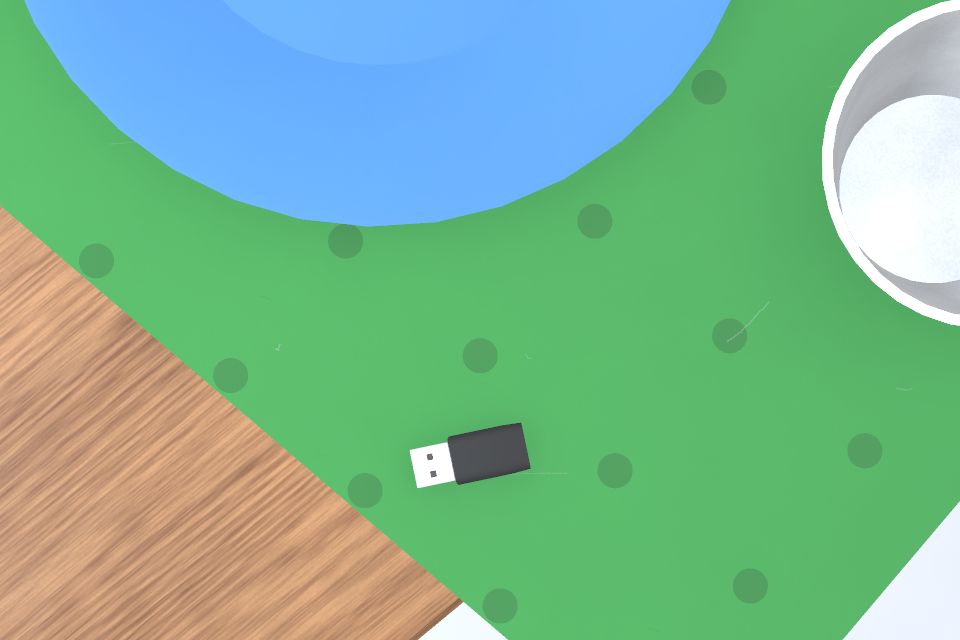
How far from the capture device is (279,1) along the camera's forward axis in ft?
2.741

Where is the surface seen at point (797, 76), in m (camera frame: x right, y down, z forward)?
(0.098, -0.075, 0.839)

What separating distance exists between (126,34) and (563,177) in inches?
5.51

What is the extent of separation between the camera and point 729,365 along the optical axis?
83.6cm

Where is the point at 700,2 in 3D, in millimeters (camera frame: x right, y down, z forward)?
(67, -96, 825)

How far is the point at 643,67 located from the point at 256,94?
0.118m

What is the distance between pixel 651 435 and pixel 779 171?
0.090 meters

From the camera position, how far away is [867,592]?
0.834 m

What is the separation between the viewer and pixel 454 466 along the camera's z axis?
0.828 m

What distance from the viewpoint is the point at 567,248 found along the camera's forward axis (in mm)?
837

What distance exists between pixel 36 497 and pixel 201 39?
0.490ft

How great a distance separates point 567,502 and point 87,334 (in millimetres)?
156

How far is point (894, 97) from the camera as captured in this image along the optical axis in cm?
82.6

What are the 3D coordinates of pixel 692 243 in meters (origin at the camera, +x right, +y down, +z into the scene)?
(0.065, -0.024, 0.837)

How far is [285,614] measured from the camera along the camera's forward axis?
32.82 inches

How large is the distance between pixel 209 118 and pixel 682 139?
145 mm

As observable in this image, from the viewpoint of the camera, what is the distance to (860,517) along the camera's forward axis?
0.834 m

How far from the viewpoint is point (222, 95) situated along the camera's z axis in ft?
2.715
